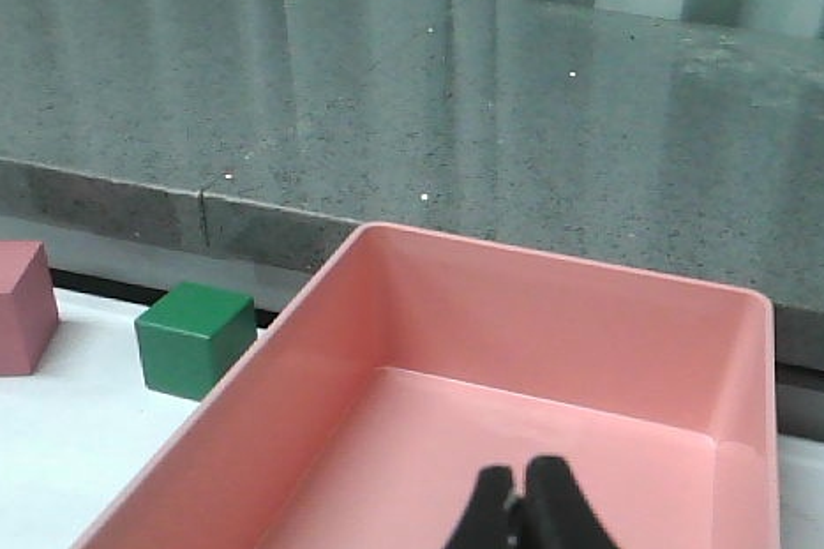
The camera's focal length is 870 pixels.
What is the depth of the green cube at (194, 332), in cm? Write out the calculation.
Real span ≈ 6.6 cm
Edge pixels: (180, 394), (205, 286)
Apparent span = √((205 − 180)² + (394 − 286)²) = 111 px
Distance from the camera = focal length × real span / apparent span = 870 × 6.6 / 111 = 51.7 cm
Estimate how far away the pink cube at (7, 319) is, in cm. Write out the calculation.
Real span ≈ 8.0 cm
Edge pixels: (7, 242), (7, 375)
Apparent span = 375 − 242 = 133 px
Distance from the camera = focal length × real span / apparent span = 870 × 8.0 / 133 = 52.3 cm
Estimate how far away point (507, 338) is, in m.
0.524
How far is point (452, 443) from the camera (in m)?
0.497
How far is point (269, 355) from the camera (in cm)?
40.5
